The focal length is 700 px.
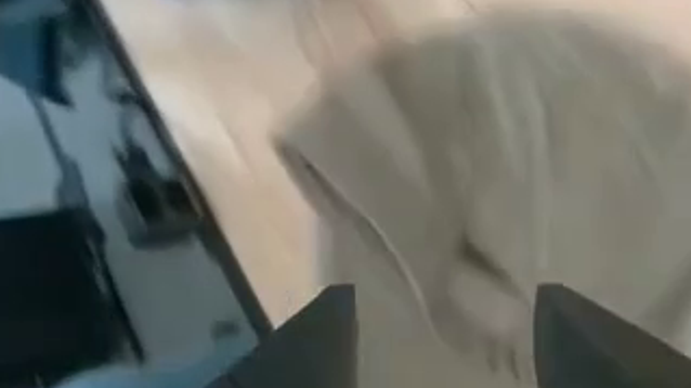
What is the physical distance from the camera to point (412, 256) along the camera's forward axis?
31.1 centimetres

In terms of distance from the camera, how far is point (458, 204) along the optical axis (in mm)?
323

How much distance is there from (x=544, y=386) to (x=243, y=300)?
409 millimetres

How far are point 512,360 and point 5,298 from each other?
2.49 meters

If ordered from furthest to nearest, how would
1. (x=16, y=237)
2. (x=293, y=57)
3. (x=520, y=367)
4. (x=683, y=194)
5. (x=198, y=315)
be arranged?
(x=16, y=237), (x=198, y=315), (x=293, y=57), (x=520, y=367), (x=683, y=194)

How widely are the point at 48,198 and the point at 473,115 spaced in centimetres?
296.5

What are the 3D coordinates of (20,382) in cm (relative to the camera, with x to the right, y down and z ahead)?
(-102.9, 59.9, 228.3)

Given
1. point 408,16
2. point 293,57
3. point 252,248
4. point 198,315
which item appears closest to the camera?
point 408,16

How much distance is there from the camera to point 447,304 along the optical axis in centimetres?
32.0

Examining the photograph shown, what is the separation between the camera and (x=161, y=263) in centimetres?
231.0

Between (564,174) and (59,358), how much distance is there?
2399 millimetres

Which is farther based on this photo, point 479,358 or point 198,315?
point 198,315

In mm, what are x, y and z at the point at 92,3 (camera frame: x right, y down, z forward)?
(-218, -165, 620)

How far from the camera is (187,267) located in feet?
7.15

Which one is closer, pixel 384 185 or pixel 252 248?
pixel 384 185

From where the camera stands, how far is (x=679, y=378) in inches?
2.85

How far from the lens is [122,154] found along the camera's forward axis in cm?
52.9

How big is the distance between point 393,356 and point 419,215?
2.67 inches

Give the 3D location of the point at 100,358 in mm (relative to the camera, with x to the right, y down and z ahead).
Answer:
(-831, 562, 2442)

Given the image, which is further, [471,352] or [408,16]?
[408,16]

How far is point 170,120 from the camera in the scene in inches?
21.26

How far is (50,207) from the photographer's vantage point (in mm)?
2955

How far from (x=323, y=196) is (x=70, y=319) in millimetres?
2417
